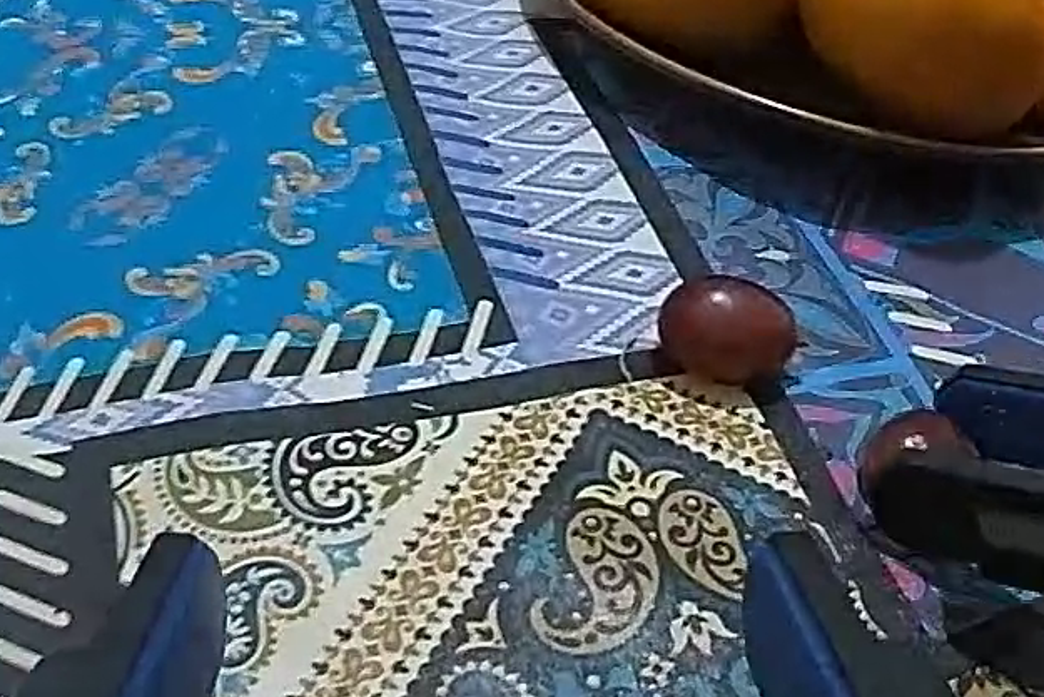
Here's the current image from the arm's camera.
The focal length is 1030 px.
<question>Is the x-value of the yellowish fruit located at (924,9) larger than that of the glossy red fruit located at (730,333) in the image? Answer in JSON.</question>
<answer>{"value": "yes"}</answer>
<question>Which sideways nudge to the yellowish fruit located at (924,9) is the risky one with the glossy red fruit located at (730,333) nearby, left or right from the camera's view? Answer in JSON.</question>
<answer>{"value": "left"}</answer>
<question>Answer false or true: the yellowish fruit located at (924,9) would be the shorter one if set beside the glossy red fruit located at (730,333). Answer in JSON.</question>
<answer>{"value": "false"}</answer>
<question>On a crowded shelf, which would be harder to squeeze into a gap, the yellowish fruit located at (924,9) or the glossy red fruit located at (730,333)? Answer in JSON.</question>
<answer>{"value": "the yellowish fruit"}</answer>
